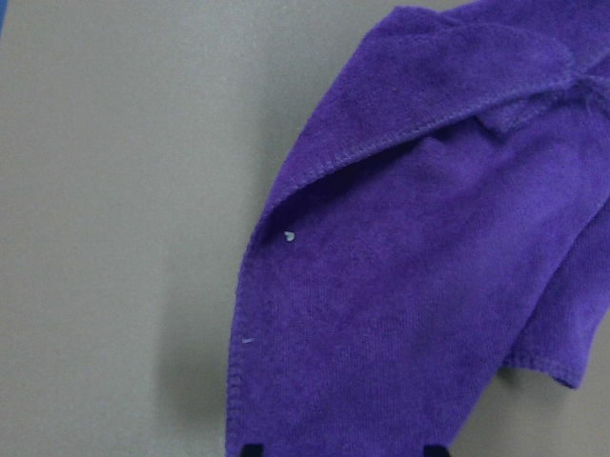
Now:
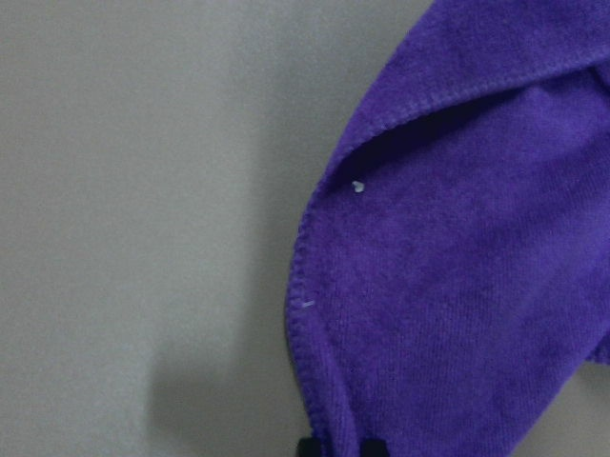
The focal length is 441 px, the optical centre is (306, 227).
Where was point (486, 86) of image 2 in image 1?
[382, 143]
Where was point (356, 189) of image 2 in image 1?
[288, 239]
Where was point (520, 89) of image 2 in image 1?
[415, 141]
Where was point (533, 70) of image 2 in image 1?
[424, 124]
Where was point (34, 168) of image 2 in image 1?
[12, 250]
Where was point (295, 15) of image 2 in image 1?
[223, 101]
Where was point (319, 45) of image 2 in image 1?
[245, 123]
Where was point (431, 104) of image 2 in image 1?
[334, 164]
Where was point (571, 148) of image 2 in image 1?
[467, 184]
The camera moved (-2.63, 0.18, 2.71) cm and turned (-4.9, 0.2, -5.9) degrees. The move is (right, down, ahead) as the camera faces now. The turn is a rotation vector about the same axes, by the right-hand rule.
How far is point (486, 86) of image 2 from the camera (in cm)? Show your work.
Match in image 1: (382, 143)
Lens distortion: small
Corrected for the turn = (382, 143) rotated by (4.9, -0.2, 5.9) degrees = (392, 112)
Parallax in x = 392 − 486 = -94 px
Pixels from centre = 392 − 306 = 86 px
Depth = (focal length × move right − pixels from centre × move ahead) ÷ parallax = (441 × (-2.63) − 86 × 2.71) ÷ (-94) = (-1159.83 − 233.06) ÷ (-94) = -1392.89 ÷ (-94) = 14.8 cm
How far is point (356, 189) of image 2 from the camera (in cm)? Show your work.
Match in image 1: (288, 239)
Lens distortion: small
Corrected for the turn = (288, 239) rotated by (4.9, -0.2, 5.9) degrees = (287, 199)
Parallax in x = 287 − 356 = -69 px
Pixels from centre = 287 − 306 = -19 px
Depth = (focal length × move right − pixels from centre × move ahead) ÷ parallax = (441 × (-2.63) − (-19) × 2.71) ÷ (-69) = (-1159.83 − (-51.49)) ÷ (-69) = -1108.34 ÷ (-69) = 16.1 cm
